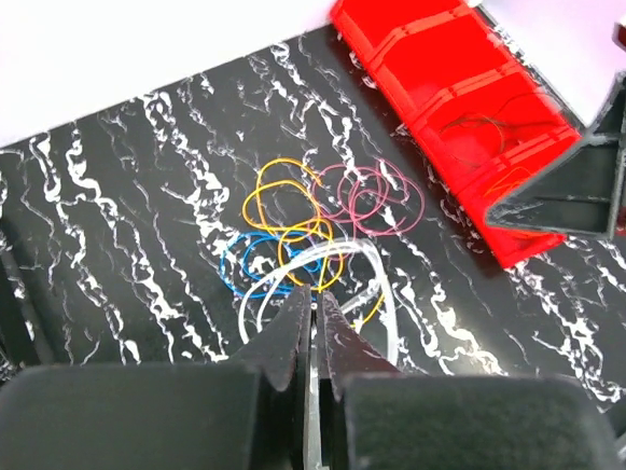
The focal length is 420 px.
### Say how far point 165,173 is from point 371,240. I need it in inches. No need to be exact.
12in

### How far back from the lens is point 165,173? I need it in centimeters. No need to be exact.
59cm

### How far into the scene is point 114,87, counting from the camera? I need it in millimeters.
595mm

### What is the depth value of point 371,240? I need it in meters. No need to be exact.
0.57m

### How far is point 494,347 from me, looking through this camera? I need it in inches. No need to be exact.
21in

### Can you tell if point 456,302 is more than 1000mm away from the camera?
no

